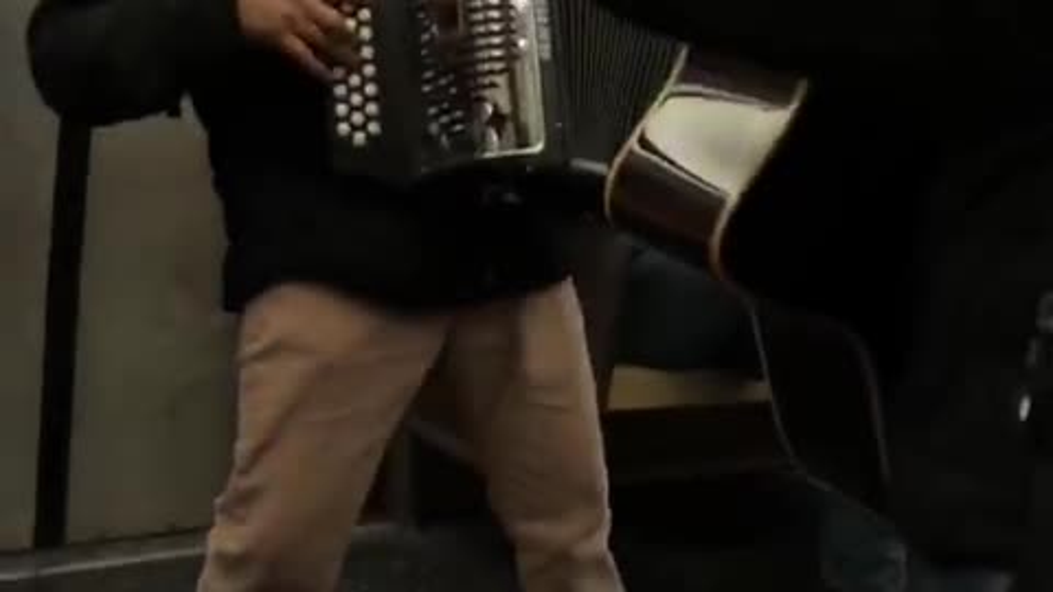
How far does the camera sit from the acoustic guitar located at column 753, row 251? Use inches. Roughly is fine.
about 112 in
